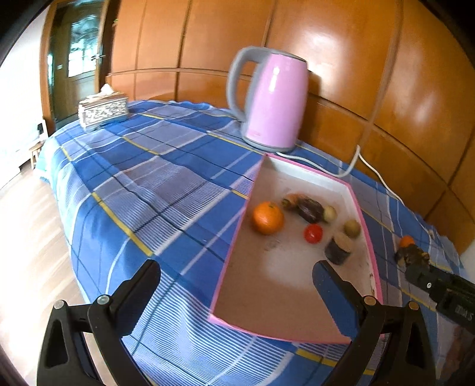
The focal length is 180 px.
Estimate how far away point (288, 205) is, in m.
0.25
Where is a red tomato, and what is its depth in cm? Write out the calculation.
Location: (313, 233)
Opposite edges: (313, 223), (313, 244)
Span in the image = 244 - 223 = 21 px
Real span ~ 2.6 cm
Depth = focal length * real span / span in the image = 180 * 2.6 / 21 = 22.3 cm
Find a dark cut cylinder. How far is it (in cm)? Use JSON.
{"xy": [338, 251], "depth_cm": 18.8}
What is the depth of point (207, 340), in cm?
12.9
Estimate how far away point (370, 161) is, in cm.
43.1
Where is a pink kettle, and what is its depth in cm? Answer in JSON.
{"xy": [273, 98], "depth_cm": 32.5}
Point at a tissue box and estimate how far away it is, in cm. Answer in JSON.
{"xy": [102, 110], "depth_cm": 38.0}
